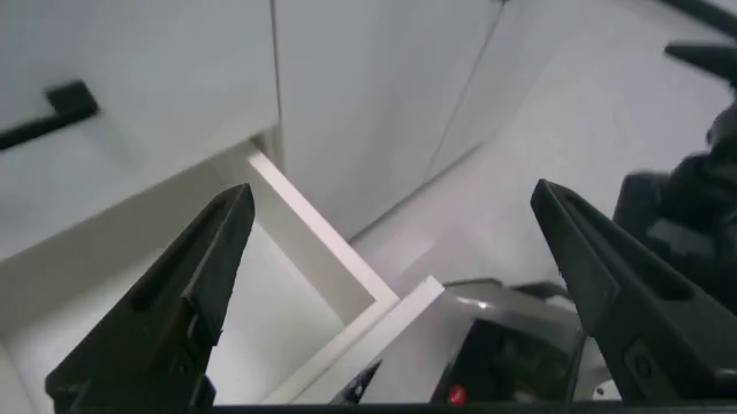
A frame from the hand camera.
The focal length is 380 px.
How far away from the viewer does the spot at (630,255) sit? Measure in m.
0.089

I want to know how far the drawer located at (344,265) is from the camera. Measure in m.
0.353

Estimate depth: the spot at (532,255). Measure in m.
1.043

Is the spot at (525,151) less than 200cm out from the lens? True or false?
True.

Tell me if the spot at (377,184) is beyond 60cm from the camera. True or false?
True.

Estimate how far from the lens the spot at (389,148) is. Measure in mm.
665

